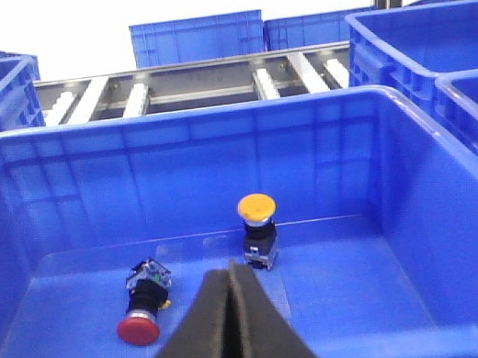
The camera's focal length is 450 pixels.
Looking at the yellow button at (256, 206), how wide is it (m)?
My estimate is 0.037 m.
